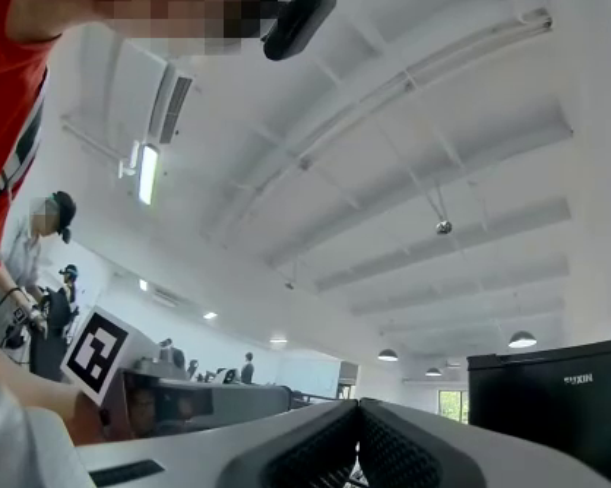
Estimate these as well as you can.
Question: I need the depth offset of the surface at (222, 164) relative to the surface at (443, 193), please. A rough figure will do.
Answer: 0.6 metres

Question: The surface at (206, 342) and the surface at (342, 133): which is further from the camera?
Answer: the surface at (206, 342)

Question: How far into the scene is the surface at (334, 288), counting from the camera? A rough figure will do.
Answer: 5.1 metres

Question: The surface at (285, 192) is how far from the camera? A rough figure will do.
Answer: 3.5 metres

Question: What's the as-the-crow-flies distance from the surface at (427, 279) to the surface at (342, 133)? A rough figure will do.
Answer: 3.3 metres

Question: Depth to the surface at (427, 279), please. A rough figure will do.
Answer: 4.1 metres

